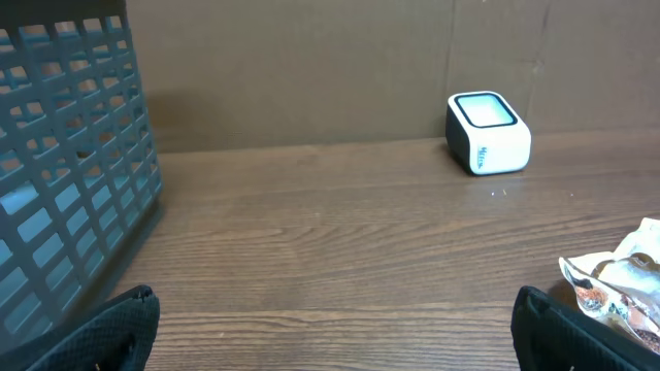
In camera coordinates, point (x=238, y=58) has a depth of 58 centimetres.
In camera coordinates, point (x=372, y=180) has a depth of 50 centimetres.
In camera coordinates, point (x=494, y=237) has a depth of 37 centimetres.
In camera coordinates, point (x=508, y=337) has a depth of 9 centimetres.
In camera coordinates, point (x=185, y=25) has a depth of 56 centimetres.
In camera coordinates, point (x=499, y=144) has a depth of 46 centimetres.
